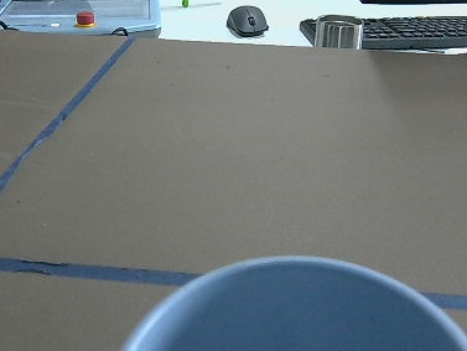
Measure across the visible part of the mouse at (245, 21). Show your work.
Actual size: about 7.3 cm
Opposite edges: (227, 21), (265, 21)
Size in the image = 265 - 227 = 38 px
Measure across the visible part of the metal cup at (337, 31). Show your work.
Actual size: about 5.6 cm
Opposite edges: (315, 31), (362, 31)
Size in the image = 362 - 315 = 47 px
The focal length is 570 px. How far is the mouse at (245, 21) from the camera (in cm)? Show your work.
Distance = focal length * actual size / size in the image = 570 * 7.3 / 38 = 109.5 cm
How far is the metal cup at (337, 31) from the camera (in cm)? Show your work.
Distance = focal length * actual size / size in the image = 570 * 5.6 / 47 = 67.9 cm
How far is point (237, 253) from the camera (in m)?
0.323
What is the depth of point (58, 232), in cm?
33.6
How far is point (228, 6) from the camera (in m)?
1.216
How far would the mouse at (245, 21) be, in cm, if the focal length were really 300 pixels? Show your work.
Distance = focal length * actual size / size in the image = 300 * 7.3 / 38 = 57.6 cm
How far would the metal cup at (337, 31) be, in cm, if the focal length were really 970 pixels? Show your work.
Distance = focal length * actual size / size in the image = 970 * 5.6 / 47 = 115.6 cm
